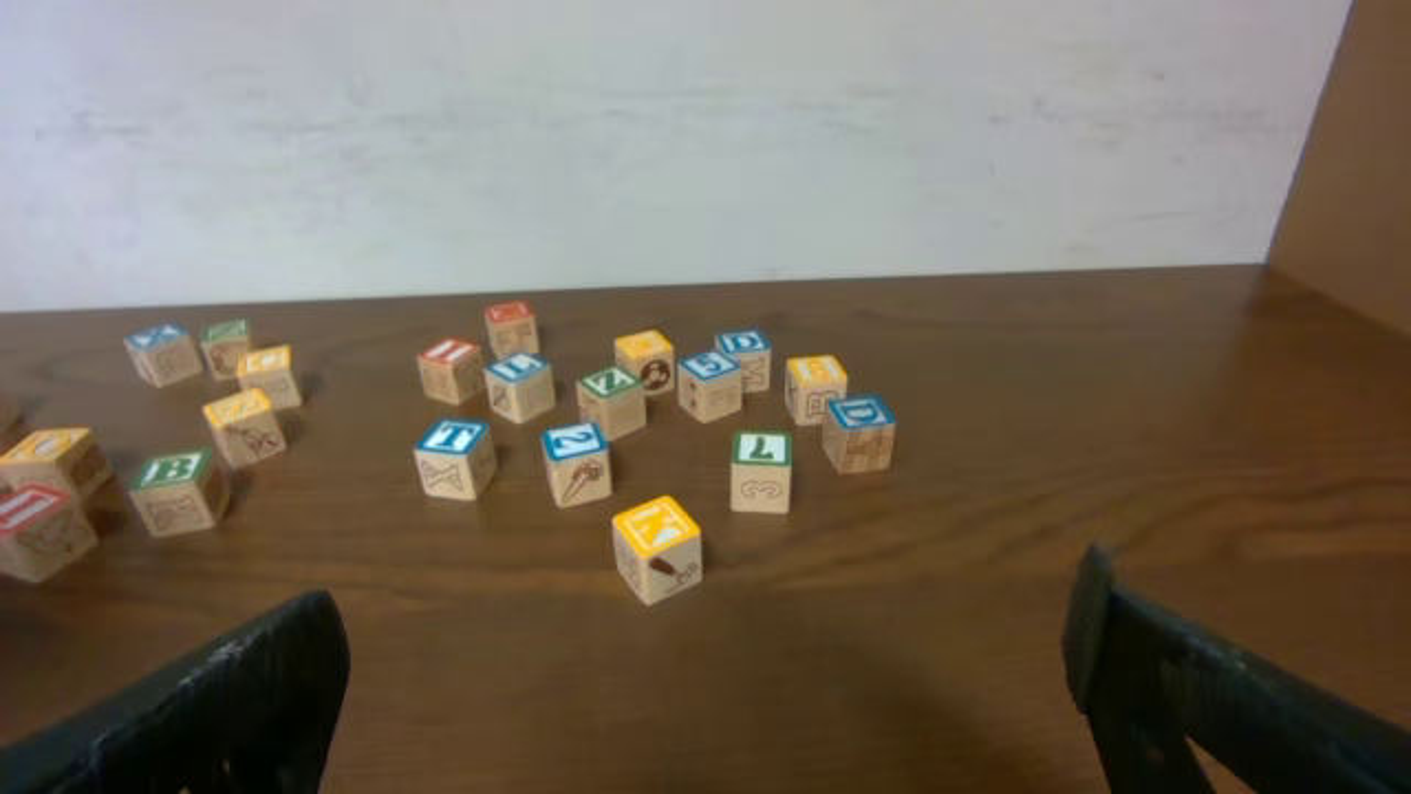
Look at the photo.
Could you tell me the width of the umbrella-marked cube at <609, 389>? -> Maybe 4.0 cm.
Can you tell me which is farther away, the block at <653, 528> or the umbrella-marked cube at <609, 389>? -> The umbrella-marked cube, by depth.
What's the straight distance from the umbrella-marked cube at <609, 389> over to the block at <653, 528>? -> About 12.4 cm.
